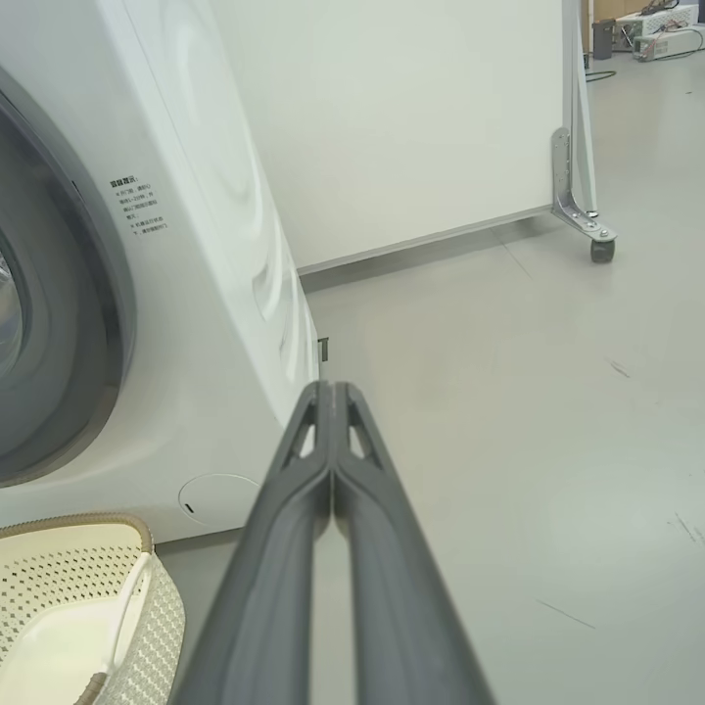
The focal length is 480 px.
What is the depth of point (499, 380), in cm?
77.0
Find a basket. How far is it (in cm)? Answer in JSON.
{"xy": [50, 628], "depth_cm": 60.4}
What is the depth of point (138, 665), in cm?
44.2
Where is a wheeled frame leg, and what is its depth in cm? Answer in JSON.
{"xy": [568, 211], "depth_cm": 101.0}
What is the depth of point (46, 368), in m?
0.43
